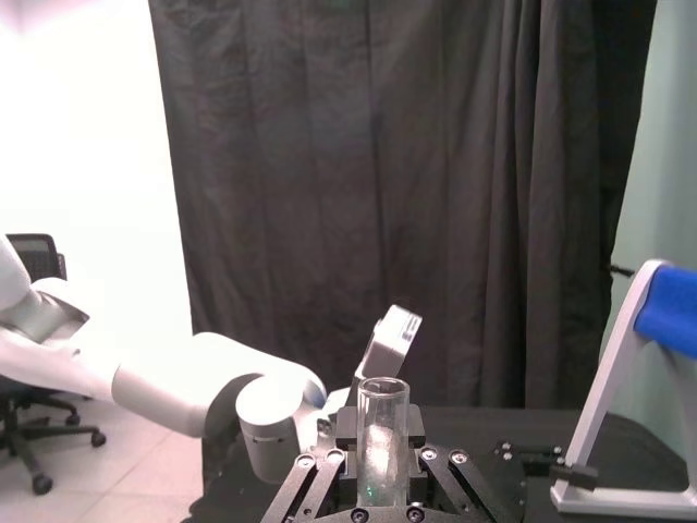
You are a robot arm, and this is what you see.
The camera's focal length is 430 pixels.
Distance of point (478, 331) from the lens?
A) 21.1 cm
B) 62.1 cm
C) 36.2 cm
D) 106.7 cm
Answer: D
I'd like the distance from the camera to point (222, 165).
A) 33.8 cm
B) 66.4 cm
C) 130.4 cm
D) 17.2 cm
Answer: C
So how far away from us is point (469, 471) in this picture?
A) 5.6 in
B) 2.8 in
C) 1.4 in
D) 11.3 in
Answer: A
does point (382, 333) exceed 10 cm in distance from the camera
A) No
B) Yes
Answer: B
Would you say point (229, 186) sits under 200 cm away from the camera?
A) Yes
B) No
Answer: A
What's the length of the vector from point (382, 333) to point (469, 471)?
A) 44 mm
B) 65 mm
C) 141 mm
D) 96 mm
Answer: C
